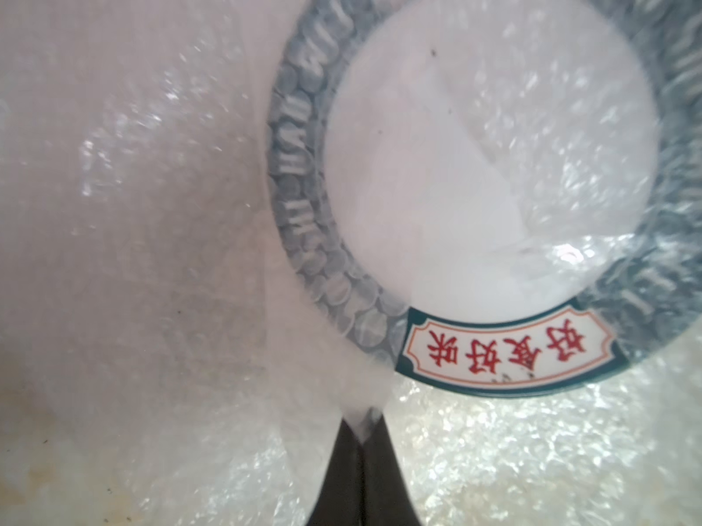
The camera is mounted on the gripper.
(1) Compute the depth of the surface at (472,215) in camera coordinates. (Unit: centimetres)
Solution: 11.4
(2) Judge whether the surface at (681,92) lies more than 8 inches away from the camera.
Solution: No
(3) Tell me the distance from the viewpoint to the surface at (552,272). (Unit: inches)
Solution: 4.3
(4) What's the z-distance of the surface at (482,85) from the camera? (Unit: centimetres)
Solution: 10.9
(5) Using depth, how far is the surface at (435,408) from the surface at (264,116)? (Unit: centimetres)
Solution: 14.4
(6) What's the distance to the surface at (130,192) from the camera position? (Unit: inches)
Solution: 6.0
